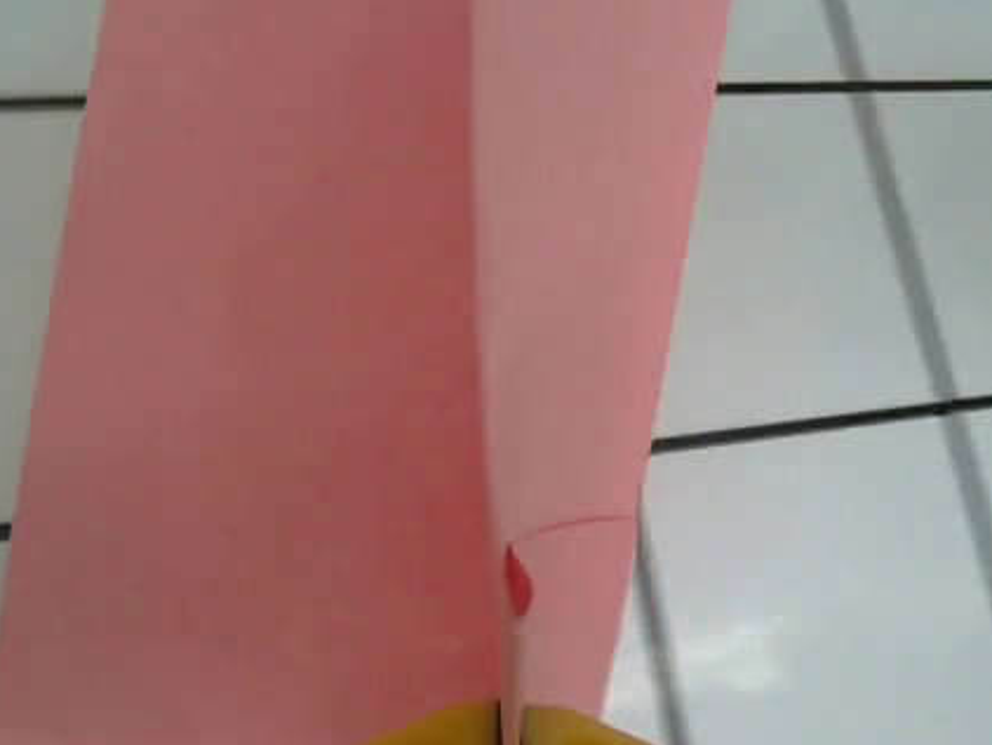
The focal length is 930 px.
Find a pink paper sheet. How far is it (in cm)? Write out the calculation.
Pixel: (403, 78)
Edge pixels: (45, 357), (643, 459)
Apparent size = √((643 - 45)² + (459 - 357)²) = 607 px
Real size ≈ 14.1 cm
Depth = focal length · real size / apparent size = 930 · 14.1 / 607 = 21.6 cm
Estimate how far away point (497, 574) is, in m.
0.216
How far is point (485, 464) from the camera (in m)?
0.222
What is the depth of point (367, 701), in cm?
20.2
